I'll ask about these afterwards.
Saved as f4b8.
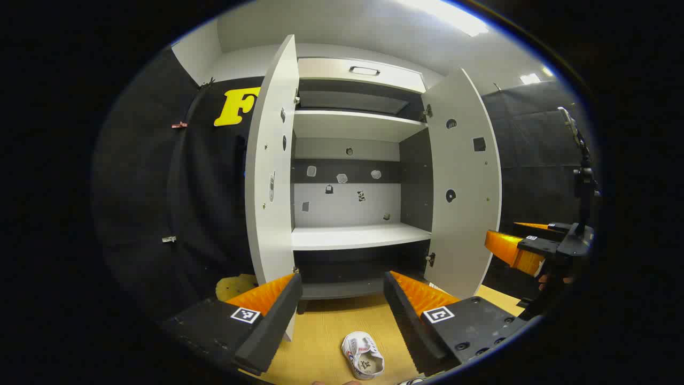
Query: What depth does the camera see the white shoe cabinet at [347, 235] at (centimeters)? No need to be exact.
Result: around 56 centimetres
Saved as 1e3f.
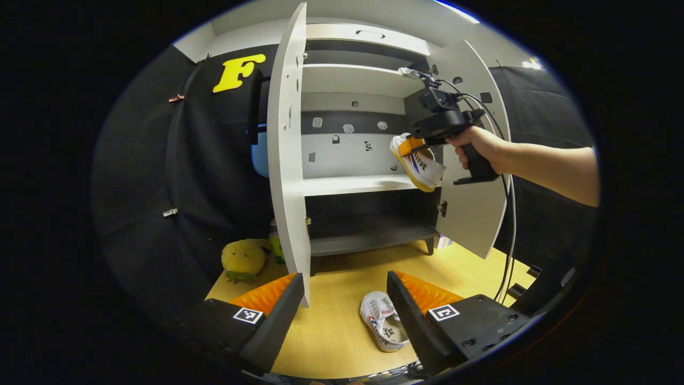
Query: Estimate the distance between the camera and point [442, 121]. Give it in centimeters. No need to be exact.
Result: around 22 centimetres
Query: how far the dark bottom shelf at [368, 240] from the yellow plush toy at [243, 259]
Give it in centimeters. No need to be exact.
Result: around 41 centimetres
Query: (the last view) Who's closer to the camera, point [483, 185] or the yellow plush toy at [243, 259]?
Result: point [483, 185]
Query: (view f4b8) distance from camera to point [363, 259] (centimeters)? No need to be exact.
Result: around 71 centimetres
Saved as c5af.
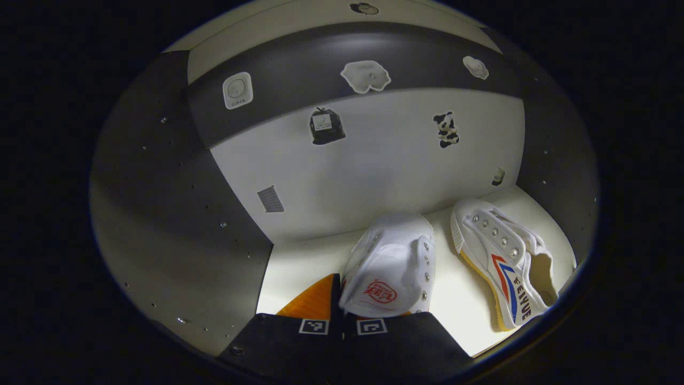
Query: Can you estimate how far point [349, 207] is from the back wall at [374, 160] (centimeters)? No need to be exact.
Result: around 8 centimetres
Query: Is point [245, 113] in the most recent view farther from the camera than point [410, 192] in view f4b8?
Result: no
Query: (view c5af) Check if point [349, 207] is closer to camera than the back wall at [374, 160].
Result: no
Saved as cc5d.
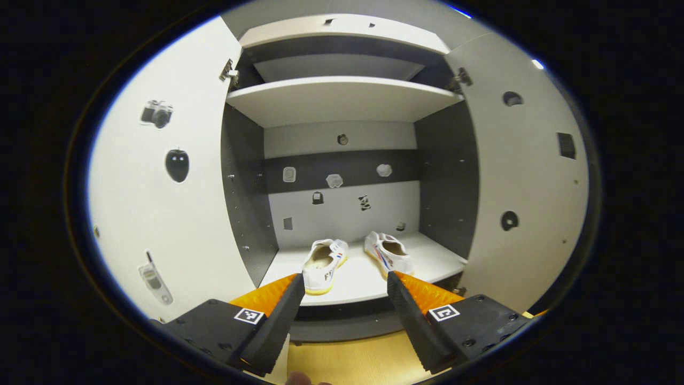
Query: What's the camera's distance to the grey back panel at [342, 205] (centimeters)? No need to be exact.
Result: around 52 centimetres
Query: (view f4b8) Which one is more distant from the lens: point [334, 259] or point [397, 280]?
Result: point [334, 259]
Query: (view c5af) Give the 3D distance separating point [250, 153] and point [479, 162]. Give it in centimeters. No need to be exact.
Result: around 31 centimetres
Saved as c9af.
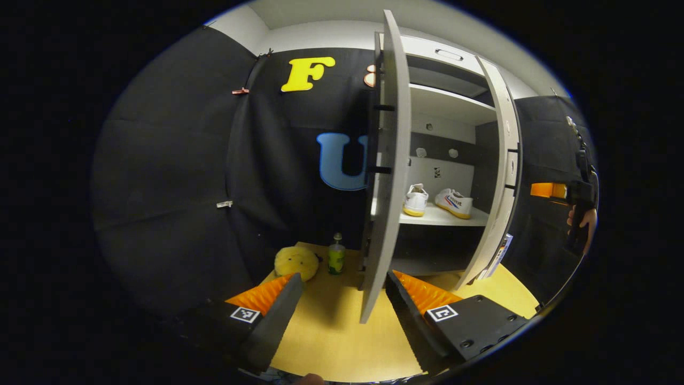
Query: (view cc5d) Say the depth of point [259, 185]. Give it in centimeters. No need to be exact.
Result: around 42 centimetres
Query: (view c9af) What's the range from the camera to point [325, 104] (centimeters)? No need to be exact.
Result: around 75 centimetres
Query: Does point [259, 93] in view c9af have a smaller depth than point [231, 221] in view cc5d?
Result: no
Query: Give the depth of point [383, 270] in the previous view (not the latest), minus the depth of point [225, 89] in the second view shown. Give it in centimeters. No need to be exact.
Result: -24 centimetres
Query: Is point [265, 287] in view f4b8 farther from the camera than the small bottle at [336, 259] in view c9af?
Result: no
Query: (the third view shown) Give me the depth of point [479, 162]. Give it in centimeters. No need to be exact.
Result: around 18 centimetres
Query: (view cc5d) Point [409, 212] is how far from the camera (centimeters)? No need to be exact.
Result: around 53 centimetres
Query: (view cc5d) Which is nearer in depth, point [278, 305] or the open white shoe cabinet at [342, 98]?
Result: point [278, 305]
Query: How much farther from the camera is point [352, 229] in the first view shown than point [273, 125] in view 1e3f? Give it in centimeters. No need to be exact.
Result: 47 centimetres
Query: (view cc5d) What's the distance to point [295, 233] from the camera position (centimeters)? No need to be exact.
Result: around 51 centimetres
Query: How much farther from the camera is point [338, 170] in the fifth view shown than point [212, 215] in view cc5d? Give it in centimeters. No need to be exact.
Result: 60 centimetres
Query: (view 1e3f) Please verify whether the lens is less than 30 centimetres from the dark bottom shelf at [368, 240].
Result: no
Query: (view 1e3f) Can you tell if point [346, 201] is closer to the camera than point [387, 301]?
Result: no
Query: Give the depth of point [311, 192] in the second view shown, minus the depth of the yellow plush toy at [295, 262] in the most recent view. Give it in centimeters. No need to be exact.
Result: -11 centimetres
